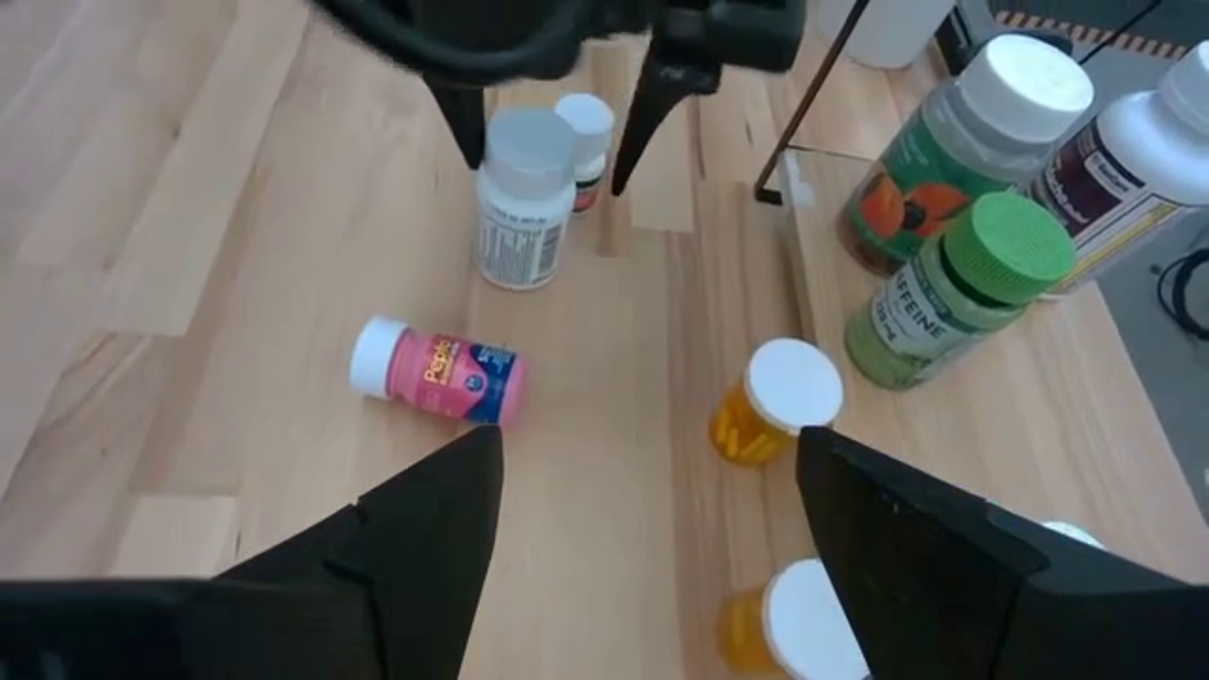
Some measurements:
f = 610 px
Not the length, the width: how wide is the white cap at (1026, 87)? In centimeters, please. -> 5.0
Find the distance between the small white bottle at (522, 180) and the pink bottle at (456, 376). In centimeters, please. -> 9.5
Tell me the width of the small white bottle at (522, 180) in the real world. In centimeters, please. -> 4.6
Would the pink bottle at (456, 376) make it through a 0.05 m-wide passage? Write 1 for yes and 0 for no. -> 1
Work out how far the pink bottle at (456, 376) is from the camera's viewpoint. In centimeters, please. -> 27.9
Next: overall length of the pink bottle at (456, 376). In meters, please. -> 0.078
